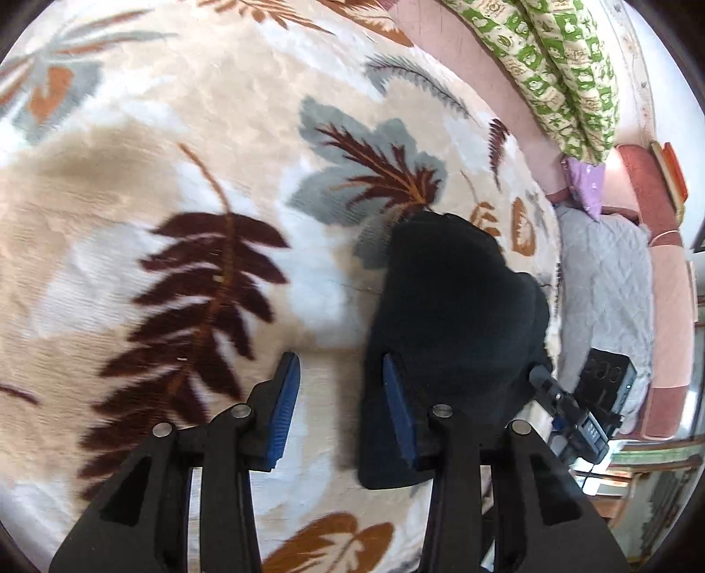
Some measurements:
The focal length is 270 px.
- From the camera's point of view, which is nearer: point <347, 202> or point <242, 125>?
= point <242, 125>
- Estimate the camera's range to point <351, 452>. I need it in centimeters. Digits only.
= 13.5
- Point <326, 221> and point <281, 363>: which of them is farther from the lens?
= point <326, 221>
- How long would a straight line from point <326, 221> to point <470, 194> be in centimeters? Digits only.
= 20.1
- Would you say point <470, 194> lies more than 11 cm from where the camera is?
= yes
